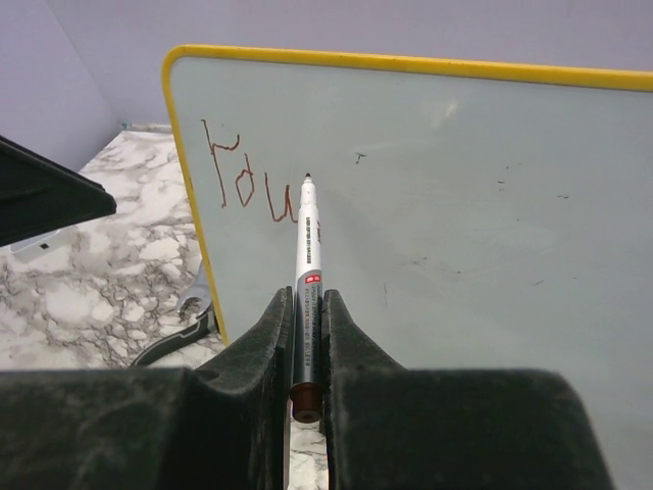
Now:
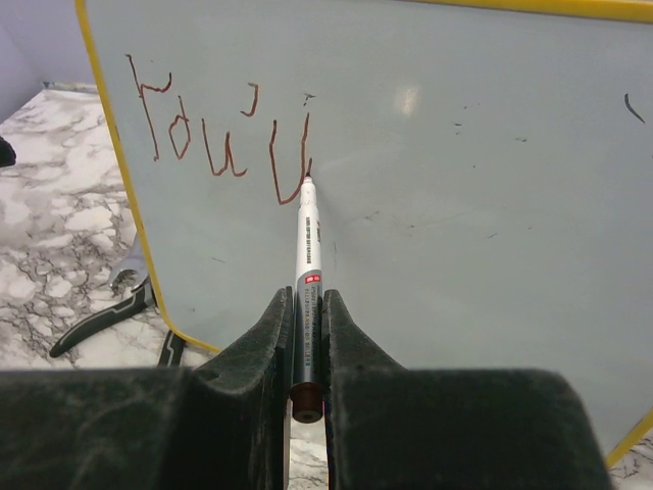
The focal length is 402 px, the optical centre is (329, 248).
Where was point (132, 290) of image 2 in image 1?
[196, 316]
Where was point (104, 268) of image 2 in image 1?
[172, 296]
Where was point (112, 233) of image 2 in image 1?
[179, 262]
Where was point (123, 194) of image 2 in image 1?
[191, 226]
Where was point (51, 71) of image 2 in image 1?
[128, 112]
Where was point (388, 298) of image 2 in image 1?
[436, 337]
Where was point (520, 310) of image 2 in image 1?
[569, 355]
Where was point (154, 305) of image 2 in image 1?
[216, 331]
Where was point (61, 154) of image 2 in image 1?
[137, 189]
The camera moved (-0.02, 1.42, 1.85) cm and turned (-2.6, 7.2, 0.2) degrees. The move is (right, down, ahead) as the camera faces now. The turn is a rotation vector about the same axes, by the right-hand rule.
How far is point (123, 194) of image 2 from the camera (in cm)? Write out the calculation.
Same point in image 1: (191, 226)
Lens distortion: small
With the camera's turn undone = (191, 226) rotated by (2.6, -7.2, -0.2) degrees = (131, 207)
Disparity in y = 207 - 194 = 13 px
Pixels from centre = 207 - 248 = -41 px
Depth = (focal length × move down - pixels from centre × move ahead) / disparity = (402 × 1.42 - (-41) × 1.85) / 13 = (570.84 - (-75.85)) / 13 = 646.69 / 13 = 49.7 cm
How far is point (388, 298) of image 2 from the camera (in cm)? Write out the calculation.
Same point in image 1: (436, 337)
Lens distortion: small
With the camera's turn undone = (436, 337) rotated by (2.6, -7.2, -0.2) degrees = (383, 316)
Disparity in y = 316 - 298 = 18 px
Pixels from centre = 316 - 248 = 68 px
Depth = (focal length × move down - pixels from centre × move ahead) / disparity = (402 × 1.42 - 68 × 1.85) / 18 = (570.84 - 125.8) / 18 = 445.04 / 18 = 24.7 cm
